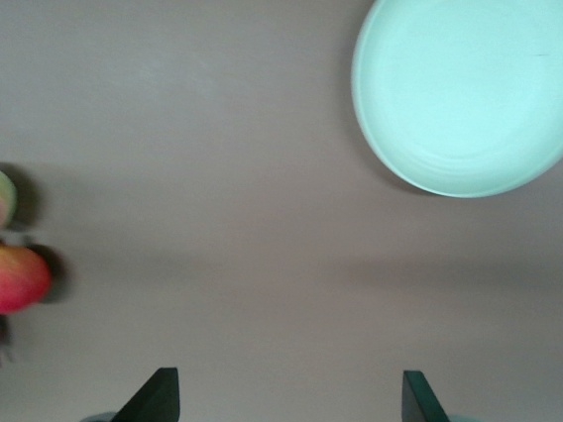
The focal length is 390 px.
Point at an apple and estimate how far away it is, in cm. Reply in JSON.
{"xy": [25, 272], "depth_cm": 42.7}
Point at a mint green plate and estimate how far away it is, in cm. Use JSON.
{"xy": [477, 91], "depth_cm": 37.8}
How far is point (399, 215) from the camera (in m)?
0.42
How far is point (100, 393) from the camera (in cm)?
52.6
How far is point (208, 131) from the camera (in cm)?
41.2
